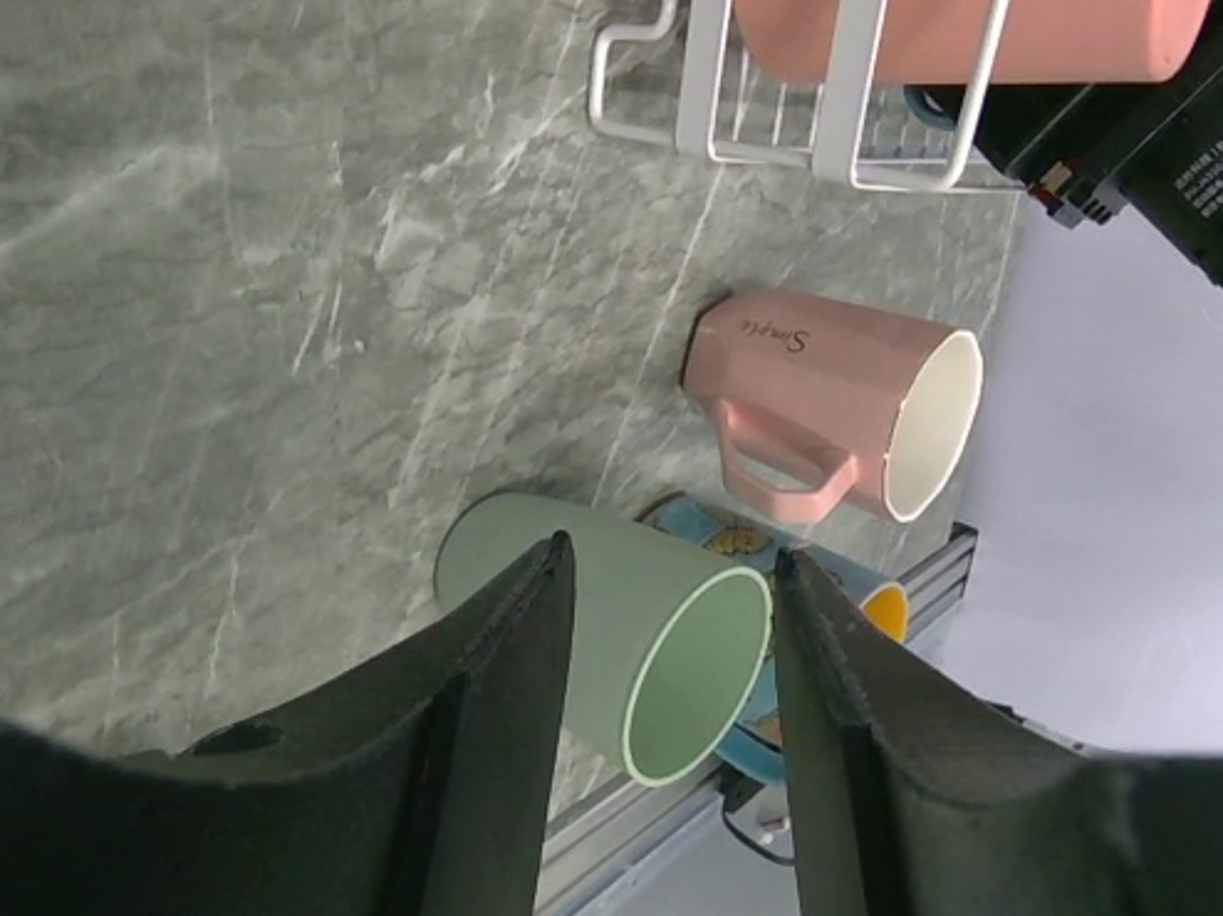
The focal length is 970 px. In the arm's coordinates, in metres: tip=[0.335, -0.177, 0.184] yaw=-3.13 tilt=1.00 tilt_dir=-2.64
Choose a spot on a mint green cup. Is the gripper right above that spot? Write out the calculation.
Mint green cup: pixel (669, 617)
Going straight down, the gripper lands at: (134, 330)
Error right in the picture ≈ 0.085 m
Error up in the picture ≈ -0.092 m
Picture right, in the arm's axes = (cos(yaw), sin(yaw)) = (cos(-3.13), sin(-3.13)) = (-1.000, -0.012)
Picture up, in the arm's axes = (-sin(yaw), cos(yaw)) = (0.012, -1.000)
Move = error right * picture right + error up * picture up = 0.085 * (-1.000, -0.012) + (-0.092) * (0.012, -1.000) = (-0.086, 0.091) m
Target = tip + move = (0.335, -0.177) + (-0.086, 0.091) = (0.249, -0.086) m
Distance to move = sqrt((-0.086)^2 + 0.091^2) = 0.125 m
Lined up (within 0.02 m)? 0.125 >= 0.02, so no
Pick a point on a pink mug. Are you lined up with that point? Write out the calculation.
Pink mug: pixel (840, 394)
Going straight down, the gripper lands at: (134, 330)
Error right in the picture ≈ 0.208 m
Error up in the picture ≈ -0.067 m
Picture right, in the arm's axes = (cos(yaw), sin(yaw)) = (cos(-3.13), sin(-3.13)) = (-1.000, -0.012)
Picture up, in the arm's axes = (-sin(yaw), cos(yaw)) = (0.012, -1.000)
Move = error right * picture right + error up * picture up = 0.208 * (-1.000, -0.012) + (-0.067) * (0.012, -1.000) = (-0.209, 0.065) m
Target = tip + move = (0.335, -0.177) + (-0.209, 0.065) = (0.126, -0.112) m
Distance to move = sqrt((-0.209)^2 + 0.065^2) = 0.219 m
Lined up (within 0.02 m)? 0.219 >= 0.02, so no
